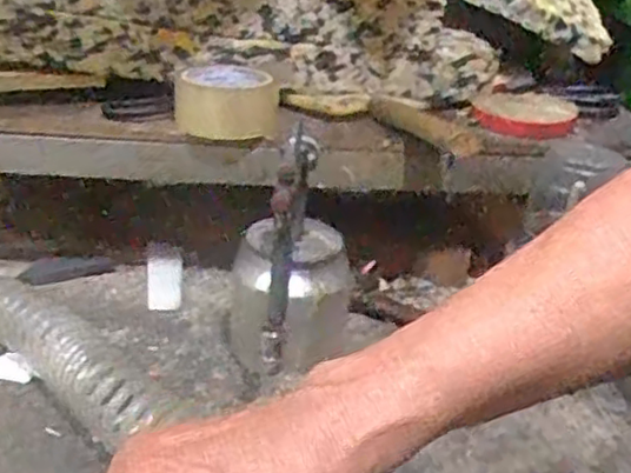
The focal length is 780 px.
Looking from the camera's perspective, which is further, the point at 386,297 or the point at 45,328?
the point at 386,297

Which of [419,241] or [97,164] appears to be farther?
[419,241]

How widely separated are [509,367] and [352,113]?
501 millimetres

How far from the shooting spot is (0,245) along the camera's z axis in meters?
0.867

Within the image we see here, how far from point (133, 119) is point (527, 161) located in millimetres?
385

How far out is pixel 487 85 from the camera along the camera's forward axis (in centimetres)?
85.8

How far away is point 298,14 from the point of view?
78.3 centimetres

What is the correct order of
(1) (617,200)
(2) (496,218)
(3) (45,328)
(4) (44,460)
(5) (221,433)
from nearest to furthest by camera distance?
(5) (221,433) < (1) (617,200) < (4) (44,460) < (3) (45,328) < (2) (496,218)

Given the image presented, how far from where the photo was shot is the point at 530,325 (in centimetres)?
33.1

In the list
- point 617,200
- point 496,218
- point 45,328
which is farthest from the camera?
point 496,218

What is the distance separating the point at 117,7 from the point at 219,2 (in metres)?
0.103

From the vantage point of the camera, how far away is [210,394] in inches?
26.72

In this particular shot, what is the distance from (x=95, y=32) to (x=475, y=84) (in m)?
0.406

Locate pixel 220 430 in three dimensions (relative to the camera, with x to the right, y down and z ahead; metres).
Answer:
(-0.038, 0.076, 0.310)

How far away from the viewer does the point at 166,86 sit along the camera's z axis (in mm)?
775

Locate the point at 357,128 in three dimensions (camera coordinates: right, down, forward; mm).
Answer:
(41, -106, 763)

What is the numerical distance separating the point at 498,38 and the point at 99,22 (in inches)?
17.20

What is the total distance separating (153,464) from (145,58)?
0.562 m

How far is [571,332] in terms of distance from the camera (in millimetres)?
334

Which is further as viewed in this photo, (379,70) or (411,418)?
(379,70)

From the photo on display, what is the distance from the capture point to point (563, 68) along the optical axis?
0.929 meters

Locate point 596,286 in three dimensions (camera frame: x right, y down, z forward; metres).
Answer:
(0.119, 0.021, 0.337)

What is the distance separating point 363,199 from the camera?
775 mm
